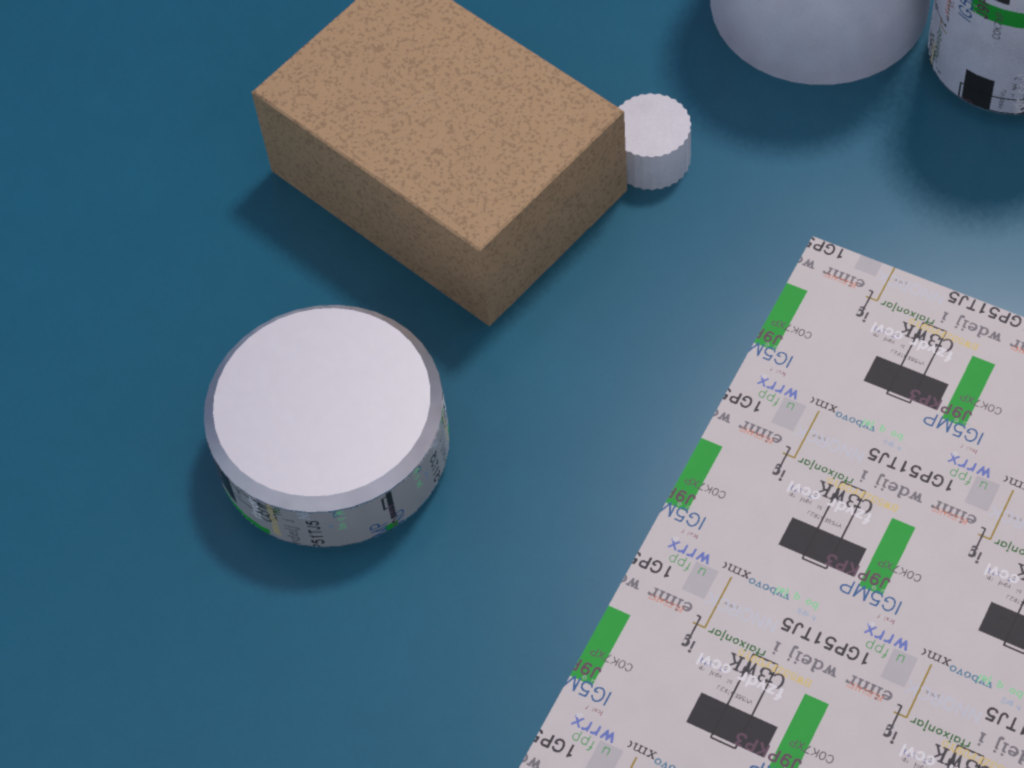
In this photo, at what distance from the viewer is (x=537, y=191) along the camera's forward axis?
2.684ft

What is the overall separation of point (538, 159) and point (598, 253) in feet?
0.182

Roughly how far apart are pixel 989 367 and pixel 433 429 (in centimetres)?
20.6

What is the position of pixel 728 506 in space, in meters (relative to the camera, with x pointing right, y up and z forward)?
(0.077, -0.044, 0.804)

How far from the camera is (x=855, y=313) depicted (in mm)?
843

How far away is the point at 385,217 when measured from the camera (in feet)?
2.774

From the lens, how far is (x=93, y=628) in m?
0.796

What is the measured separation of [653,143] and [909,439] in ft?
0.496

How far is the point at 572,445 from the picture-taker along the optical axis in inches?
32.34

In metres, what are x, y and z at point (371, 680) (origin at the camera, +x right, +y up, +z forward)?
(-0.048, -0.102, 0.779)

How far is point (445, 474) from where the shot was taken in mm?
819

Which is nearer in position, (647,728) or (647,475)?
(647,728)

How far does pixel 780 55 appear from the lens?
2.921 feet

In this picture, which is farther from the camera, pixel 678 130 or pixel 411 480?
pixel 678 130

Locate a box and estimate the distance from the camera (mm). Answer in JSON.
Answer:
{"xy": [444, 145], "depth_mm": 831}

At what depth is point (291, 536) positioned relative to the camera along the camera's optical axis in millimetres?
798

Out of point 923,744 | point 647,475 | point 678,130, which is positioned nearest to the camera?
point 923,744

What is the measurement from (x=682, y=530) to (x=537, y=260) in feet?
0.397
